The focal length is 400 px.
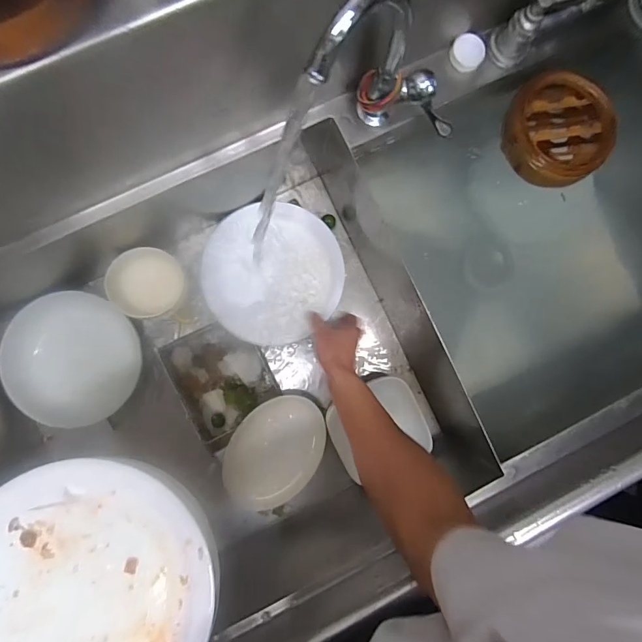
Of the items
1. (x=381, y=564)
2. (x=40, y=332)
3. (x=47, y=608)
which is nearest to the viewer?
(x=47, y=608)

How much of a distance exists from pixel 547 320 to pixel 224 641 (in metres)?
0.674

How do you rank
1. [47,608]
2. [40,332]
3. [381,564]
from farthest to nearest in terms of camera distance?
[40,332] > [381,564] > [47,608]

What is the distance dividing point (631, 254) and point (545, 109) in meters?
0.299

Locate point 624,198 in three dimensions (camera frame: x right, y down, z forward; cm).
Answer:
(51.5, -20.9, 68.7)

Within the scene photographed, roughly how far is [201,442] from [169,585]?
0.317 meters

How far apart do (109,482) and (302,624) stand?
0.284 meters

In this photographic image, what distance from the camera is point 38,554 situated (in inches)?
14.13

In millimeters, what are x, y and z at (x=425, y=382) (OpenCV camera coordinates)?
(180, 106, 701)

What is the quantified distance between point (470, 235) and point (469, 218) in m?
0.029

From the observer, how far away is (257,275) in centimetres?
67.6

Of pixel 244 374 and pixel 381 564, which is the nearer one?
pixel 381 564

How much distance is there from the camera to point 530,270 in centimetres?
69.6

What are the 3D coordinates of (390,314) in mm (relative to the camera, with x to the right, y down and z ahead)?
(121, -12, 706)

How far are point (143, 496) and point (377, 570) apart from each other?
0.984ft

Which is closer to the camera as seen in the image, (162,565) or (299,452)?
(162,565)

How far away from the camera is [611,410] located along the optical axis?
527mm

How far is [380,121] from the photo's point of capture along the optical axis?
1.682 ft

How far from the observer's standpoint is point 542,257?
685 mm

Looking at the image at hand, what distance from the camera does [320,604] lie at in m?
0.482

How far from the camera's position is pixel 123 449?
0.666 metres

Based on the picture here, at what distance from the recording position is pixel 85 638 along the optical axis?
352mm

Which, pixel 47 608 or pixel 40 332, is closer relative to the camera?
pixel 47 608
